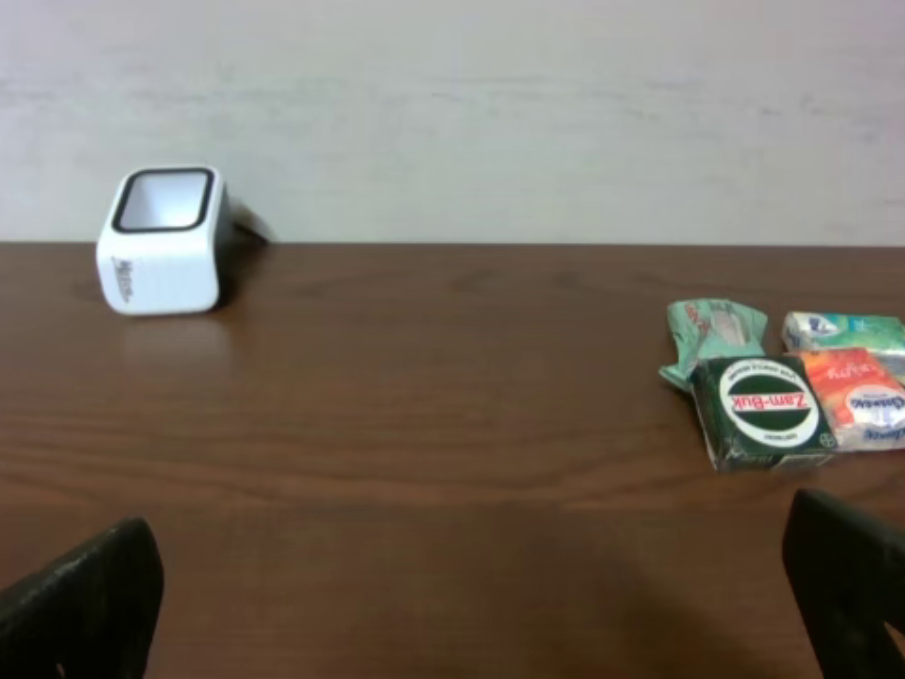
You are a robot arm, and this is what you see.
[request] Using clock directions with 12 straight ahead, is the teal packet seen at (715, 327) nearer 3 o'clock or 9 o'clock for someone behind the camera facing the same way?
[reply] 3 o'clock
[request] Sharing only one half of the picture, right or left, which half would mostly show the dark green Zam-Buk pack?
[reply] right
[request] If the teal packet seen at (715, 327) were shoved to the right across the picture, would it head toward the edge or the middle?
[reply] the edge
[request] If I poke the dark green Zam-Buk pack on its right side, will it slide toward the centre of the photo?
[reply] yes
